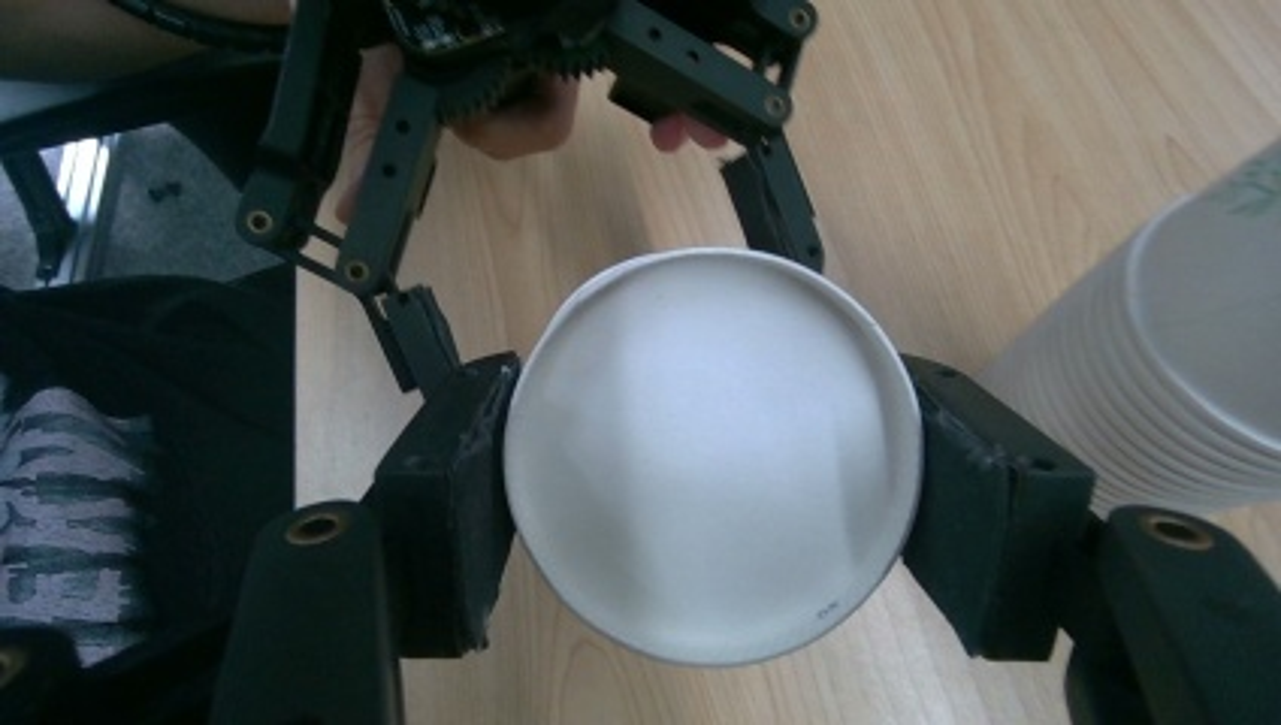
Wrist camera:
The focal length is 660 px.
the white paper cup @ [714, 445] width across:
54 mm
